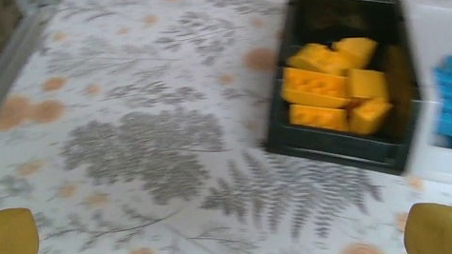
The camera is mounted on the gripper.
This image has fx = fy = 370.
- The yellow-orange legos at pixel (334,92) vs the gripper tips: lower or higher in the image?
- The yellow-orange legos at pixel (334,92) is higher in the image.
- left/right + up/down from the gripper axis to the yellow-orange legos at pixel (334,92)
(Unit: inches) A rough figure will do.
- It's 5 inches right and 4 inches down.
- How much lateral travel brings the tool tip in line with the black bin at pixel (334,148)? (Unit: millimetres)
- Around 101 millimetres right.
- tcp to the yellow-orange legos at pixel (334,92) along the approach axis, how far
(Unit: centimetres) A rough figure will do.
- Around 27 centimetres to go.
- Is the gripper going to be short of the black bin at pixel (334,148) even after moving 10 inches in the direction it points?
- No.
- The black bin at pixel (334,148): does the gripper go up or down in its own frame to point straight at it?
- It's down in the gripper's frame.
